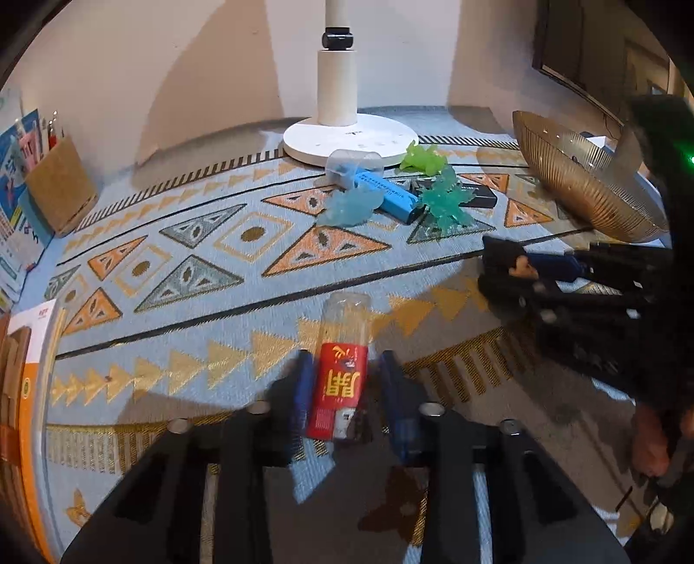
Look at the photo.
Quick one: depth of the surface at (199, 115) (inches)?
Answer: 10.7 in
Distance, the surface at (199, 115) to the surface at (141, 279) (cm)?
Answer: 26.3 cm
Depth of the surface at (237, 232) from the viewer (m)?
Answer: 0.187 m
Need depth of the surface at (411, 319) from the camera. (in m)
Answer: 0.144 m
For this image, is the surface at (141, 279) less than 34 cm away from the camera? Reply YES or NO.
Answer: YES
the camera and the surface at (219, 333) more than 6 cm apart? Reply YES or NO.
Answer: YES
